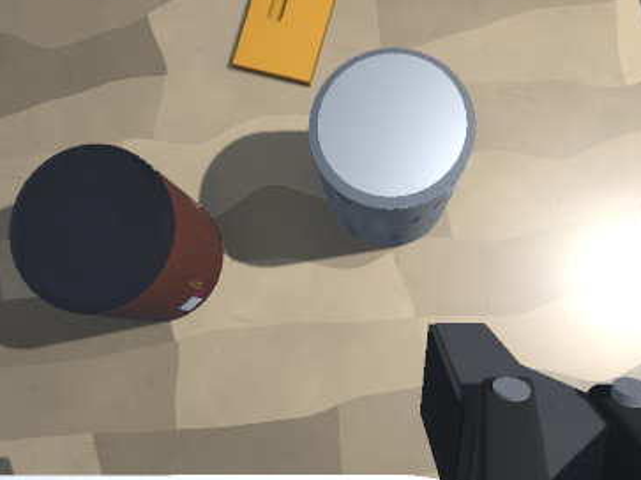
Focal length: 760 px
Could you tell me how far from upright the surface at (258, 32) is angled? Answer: 90°
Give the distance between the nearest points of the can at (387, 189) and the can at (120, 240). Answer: 6.2 centimeters
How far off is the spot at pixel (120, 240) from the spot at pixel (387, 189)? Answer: 11.3 centimeters
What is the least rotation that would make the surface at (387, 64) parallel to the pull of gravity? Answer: 89°
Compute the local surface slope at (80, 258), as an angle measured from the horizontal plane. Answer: 0°
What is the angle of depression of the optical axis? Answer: 81°
